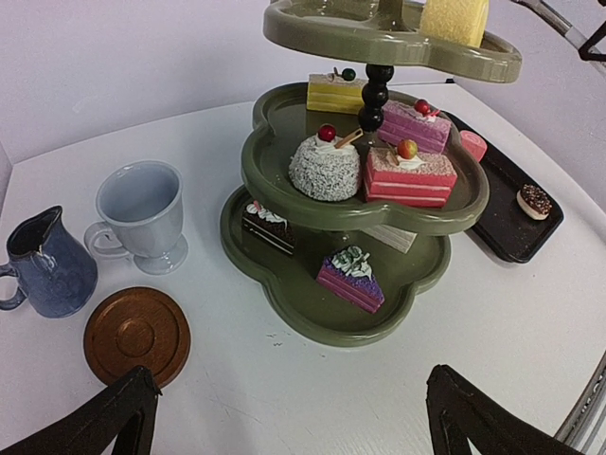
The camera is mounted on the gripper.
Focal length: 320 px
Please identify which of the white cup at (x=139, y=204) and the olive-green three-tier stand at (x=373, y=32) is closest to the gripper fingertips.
The olive-green three-tier stand
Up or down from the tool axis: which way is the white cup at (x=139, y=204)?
Down
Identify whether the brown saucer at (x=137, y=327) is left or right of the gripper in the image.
Left
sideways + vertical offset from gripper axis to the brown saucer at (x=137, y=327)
Left 15.2 cm; down 12.3 cm
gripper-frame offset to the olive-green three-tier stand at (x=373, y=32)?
Right 4.0 cm; up 11.4 cm; forward 10.6 cm
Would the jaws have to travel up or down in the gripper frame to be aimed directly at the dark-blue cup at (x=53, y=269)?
Down
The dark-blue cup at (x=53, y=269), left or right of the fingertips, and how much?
Left 23.3 cm
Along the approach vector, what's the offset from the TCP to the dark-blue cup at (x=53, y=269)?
14.3 cm
